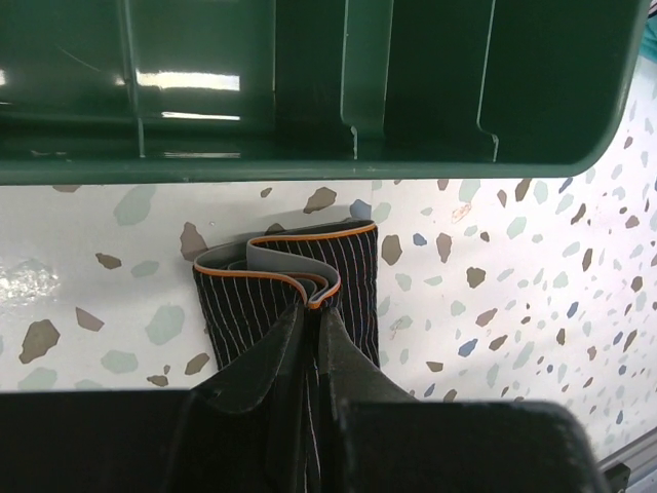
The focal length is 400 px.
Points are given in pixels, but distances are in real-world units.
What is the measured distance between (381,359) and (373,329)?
3.3 cm

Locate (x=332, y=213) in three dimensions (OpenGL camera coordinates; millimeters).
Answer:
(-2, 19, -212)

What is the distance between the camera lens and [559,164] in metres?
0.16

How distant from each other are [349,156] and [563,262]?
26.9cm

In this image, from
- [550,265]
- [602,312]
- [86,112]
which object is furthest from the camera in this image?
[602,312]

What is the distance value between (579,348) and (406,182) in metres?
0.27

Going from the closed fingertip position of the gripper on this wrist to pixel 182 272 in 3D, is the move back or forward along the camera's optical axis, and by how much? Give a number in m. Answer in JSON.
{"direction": "forward", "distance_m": 0.037}

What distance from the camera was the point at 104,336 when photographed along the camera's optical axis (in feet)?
0.58

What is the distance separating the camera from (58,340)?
0.17 meters

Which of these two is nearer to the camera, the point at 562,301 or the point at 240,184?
the point at 240,184

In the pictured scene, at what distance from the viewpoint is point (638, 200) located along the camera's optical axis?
343 millimetres

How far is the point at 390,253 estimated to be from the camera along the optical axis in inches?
9.33

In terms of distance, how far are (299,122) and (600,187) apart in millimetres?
270

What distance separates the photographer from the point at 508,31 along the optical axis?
199 mm

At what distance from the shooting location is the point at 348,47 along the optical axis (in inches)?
7.52

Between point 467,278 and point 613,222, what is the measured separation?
16.4 centimetres

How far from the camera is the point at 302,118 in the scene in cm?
15.8

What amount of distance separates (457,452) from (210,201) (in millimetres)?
170

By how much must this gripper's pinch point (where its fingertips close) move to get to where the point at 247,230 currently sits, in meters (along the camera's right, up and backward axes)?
(-0.034, 0.034, -0.046)

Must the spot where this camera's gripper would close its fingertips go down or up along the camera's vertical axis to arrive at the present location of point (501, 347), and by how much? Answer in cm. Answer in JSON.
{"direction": "down", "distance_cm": 5.3}

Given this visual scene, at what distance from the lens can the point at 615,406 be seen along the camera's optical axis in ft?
1.44

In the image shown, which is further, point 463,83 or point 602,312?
point 602,312

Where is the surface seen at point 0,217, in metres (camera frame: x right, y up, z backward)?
(-0.126, 0.012, -0.149)

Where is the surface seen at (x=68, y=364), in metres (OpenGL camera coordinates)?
(-0.117, -0.050, -0.174)

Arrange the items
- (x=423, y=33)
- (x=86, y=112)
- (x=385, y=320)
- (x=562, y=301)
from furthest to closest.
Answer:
(x=562, y=301)
(x=385, y=320)
(x=423, y=33)
(x=86, y=112)

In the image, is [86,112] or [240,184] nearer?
[86,112]

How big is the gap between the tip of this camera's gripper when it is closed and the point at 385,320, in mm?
111
